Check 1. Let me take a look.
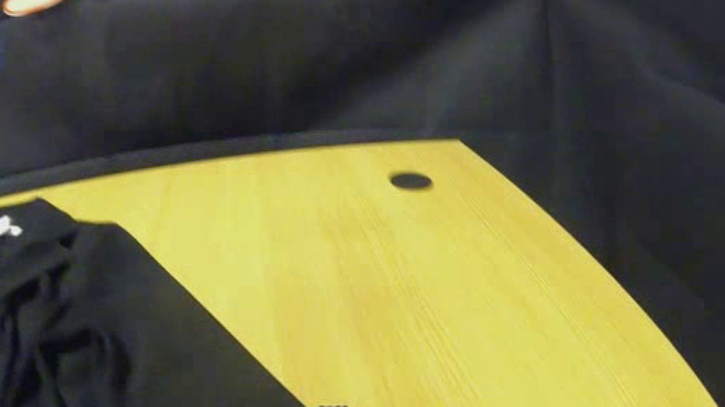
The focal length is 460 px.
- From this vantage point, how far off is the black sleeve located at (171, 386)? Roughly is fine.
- 26cm
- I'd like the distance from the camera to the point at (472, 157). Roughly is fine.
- 68cm
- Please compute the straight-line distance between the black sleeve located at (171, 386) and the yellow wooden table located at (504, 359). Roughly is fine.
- 24cm
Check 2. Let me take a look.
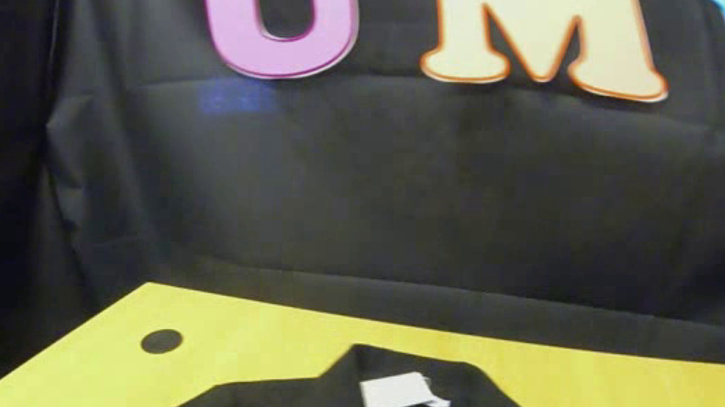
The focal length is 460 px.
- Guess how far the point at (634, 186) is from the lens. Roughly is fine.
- 61cm
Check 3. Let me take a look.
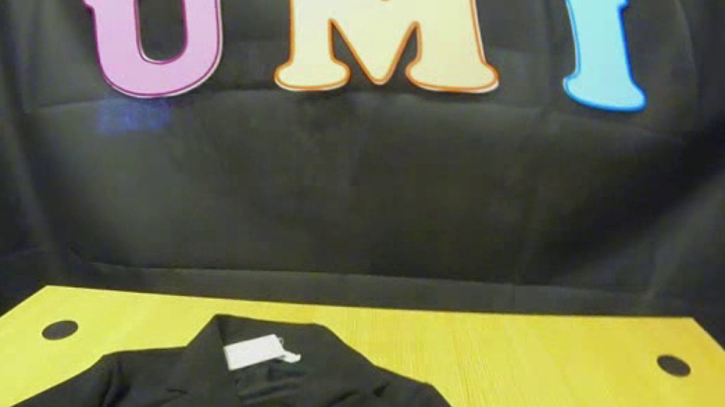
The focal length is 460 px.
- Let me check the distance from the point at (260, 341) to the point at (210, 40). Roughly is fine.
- 58cm
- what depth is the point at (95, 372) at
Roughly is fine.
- 39cm
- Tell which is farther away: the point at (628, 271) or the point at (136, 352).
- The point at (628, 271)
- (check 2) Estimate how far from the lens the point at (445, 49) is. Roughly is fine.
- 64cm
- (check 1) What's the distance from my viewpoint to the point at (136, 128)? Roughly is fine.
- 76cm
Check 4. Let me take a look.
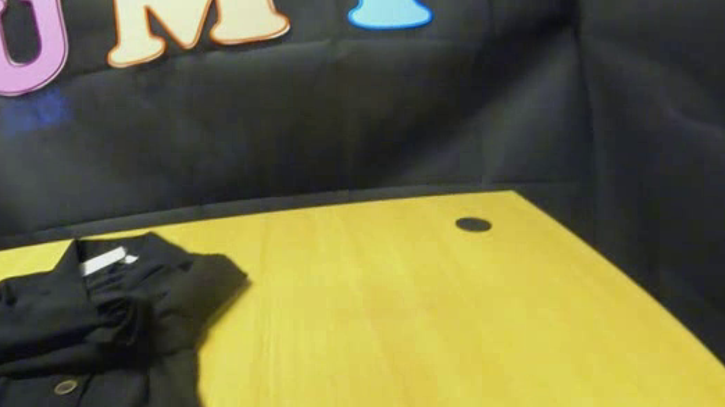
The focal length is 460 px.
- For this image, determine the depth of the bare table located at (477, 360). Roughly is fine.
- 36cm
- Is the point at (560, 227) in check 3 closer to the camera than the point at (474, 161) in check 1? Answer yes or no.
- No
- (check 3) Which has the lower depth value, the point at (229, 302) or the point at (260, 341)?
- The point at (260, 341)
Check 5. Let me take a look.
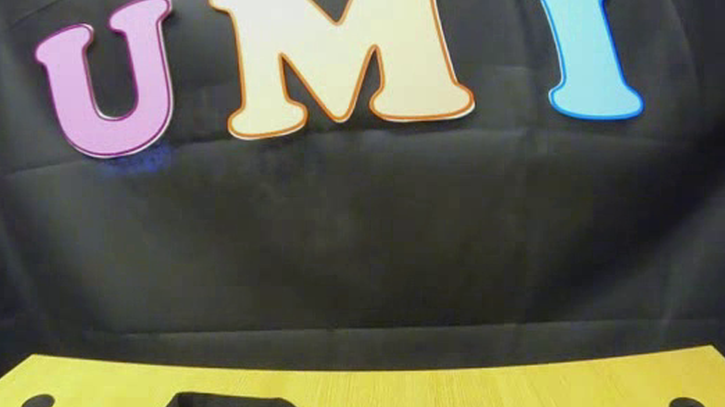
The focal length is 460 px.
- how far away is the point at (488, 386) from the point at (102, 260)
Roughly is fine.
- 67cm
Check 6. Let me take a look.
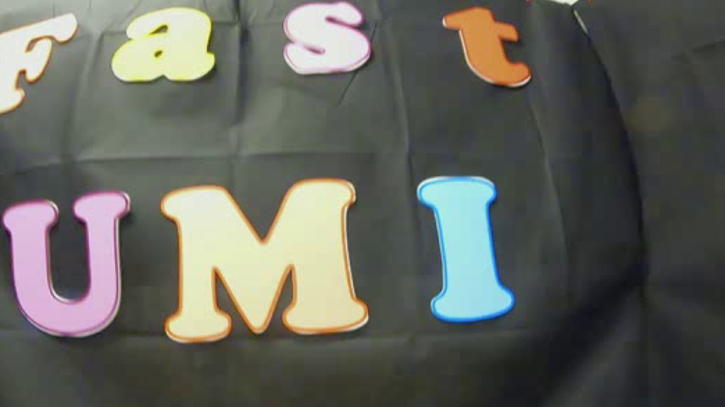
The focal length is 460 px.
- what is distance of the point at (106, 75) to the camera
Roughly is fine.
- 88cm
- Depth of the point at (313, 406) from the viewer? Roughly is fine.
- 71cm
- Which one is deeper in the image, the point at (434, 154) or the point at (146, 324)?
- The point at (434, 154)
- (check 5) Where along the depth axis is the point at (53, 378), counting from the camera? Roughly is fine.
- 52cm
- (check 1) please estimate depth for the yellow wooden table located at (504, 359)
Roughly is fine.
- 31cm
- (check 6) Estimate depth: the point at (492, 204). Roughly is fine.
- 91cm
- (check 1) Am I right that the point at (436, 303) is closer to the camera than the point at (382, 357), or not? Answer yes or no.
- No
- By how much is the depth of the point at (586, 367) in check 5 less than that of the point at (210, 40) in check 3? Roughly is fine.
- 22cm
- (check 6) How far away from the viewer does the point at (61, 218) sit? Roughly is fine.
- 75cm
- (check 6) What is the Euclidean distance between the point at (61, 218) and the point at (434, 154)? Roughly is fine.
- 74cm
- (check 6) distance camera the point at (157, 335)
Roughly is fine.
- 70cm
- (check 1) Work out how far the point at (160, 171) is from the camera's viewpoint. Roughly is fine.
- 62cm
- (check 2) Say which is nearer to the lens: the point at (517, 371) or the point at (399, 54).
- The point at (517, 371)
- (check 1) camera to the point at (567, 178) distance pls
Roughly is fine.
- 95cm
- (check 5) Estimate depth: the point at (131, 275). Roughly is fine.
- 72cm
